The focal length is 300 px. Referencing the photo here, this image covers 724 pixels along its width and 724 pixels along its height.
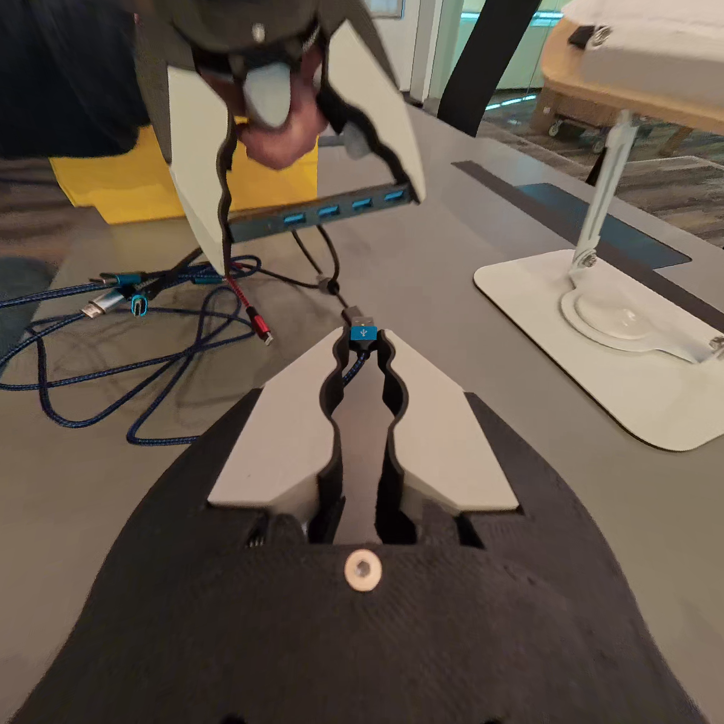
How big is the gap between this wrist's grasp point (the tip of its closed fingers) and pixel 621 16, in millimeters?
264

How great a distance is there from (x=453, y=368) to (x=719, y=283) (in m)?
0.344

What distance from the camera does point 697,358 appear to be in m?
0.249

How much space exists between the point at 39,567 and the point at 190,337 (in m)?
0.163

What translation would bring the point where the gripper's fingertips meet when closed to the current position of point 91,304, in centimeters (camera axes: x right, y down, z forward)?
(-18.0, -2.3, 4.9)

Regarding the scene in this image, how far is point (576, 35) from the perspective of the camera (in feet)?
0.716

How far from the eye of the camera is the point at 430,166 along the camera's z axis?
0.559 m

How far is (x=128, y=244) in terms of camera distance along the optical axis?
0.349m

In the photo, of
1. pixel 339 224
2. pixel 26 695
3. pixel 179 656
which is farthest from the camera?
pixel 339 224

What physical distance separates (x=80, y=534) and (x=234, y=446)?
0.527 ft

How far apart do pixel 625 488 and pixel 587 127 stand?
4058 millimetres

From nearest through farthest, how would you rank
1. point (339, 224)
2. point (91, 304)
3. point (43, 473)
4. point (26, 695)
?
point (26, 695)
point (43, 473)
point (91, 304)
point (339, 224)

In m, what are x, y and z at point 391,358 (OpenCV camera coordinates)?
(0.011, -0.001, 0.110)

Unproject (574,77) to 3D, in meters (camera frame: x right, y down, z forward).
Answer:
(0.154, -0.207, 0.221)

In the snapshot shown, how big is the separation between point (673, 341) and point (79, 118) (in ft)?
1.664

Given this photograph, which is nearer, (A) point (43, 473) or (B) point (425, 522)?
(B) point (425, 522)

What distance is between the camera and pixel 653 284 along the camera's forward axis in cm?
32.9

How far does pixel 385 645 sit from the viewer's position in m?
0.042

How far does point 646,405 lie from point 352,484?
221mm

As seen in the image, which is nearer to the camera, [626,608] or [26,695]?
[626,608]

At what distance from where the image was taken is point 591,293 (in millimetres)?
297

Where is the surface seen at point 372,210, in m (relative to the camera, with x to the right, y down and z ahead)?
(0.006, -0.089, 0.179)

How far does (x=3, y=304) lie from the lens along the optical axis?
0.233m

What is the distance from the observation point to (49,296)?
0.250 metres

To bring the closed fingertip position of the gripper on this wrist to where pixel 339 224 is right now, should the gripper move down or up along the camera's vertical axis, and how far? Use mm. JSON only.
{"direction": "up", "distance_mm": 166}

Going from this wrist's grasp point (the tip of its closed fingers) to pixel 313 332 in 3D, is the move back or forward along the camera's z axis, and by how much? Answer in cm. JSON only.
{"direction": "forward", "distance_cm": 11.4}

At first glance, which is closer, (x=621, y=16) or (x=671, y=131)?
(x=621, y=16)
